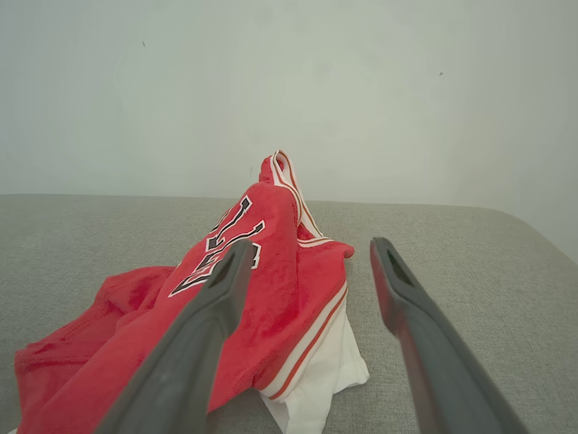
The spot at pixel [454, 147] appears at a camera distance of 60.7 cm.
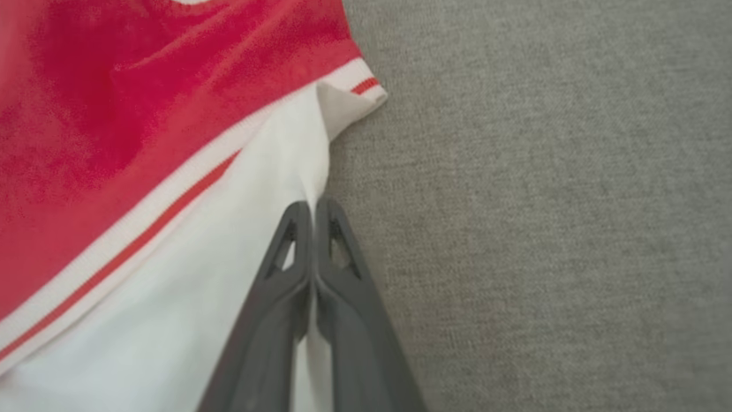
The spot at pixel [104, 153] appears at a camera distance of 13.3 cm.
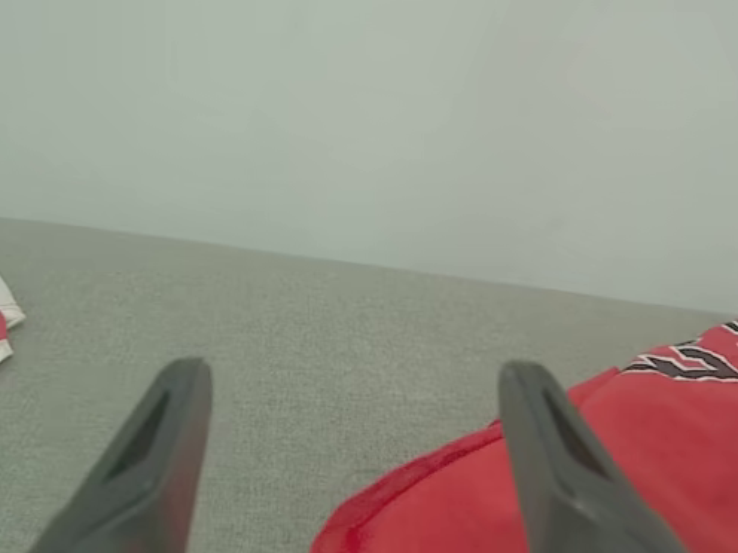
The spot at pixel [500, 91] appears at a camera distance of 66.1 cm.
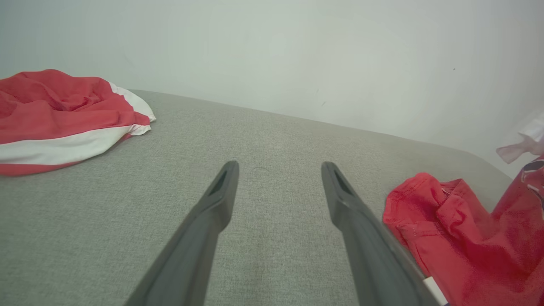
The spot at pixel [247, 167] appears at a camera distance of 27.7 cm.
